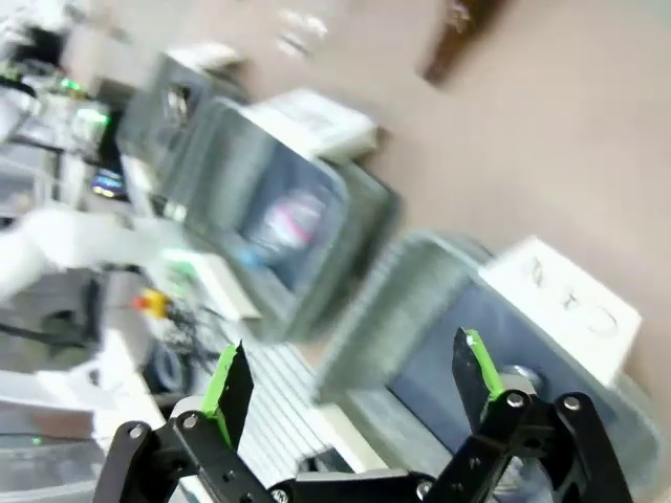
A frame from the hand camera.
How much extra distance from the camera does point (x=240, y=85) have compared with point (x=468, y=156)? 239 mm
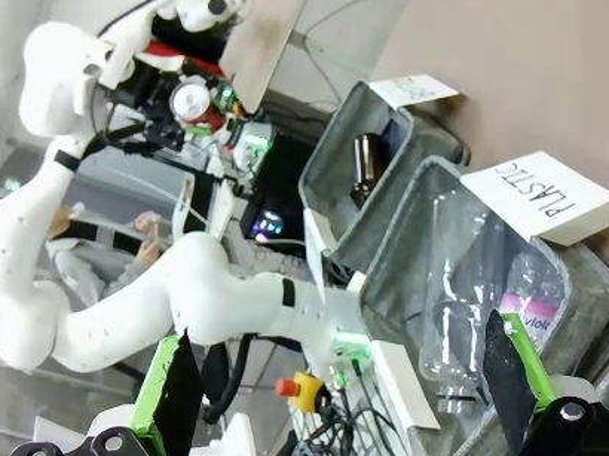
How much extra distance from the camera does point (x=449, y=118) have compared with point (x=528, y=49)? 125 mm
